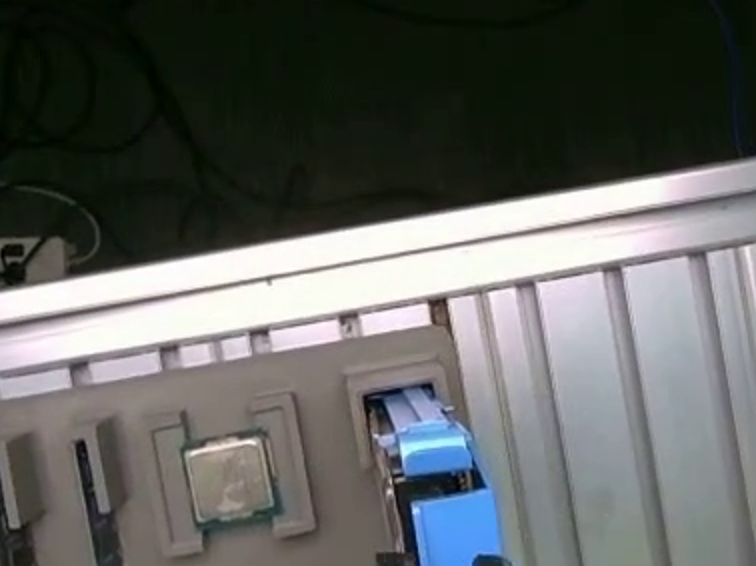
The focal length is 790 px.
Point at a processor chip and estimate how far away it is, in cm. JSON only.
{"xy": [229, 469], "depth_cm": 32.7}
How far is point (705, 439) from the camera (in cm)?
35.7
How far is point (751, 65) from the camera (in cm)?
120.4
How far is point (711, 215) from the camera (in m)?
0.357
